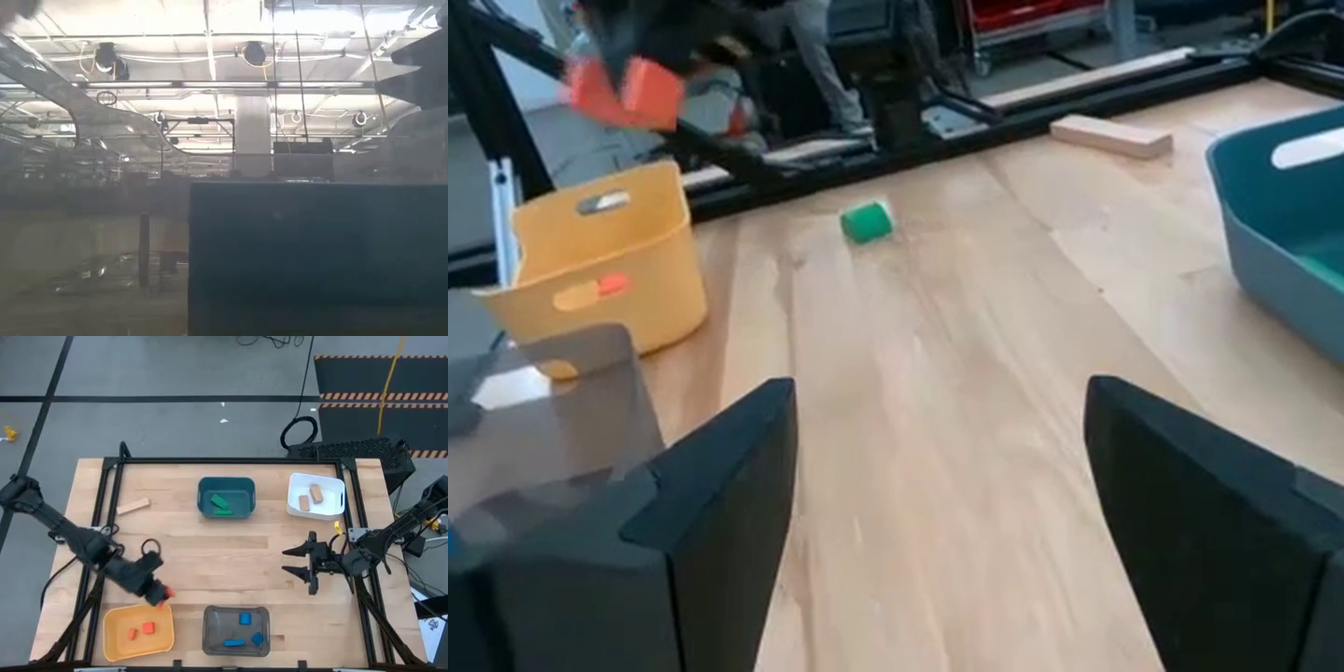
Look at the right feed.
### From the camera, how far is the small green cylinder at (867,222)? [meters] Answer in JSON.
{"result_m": 0.552}

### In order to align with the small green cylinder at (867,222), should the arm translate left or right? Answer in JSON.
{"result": "left"}

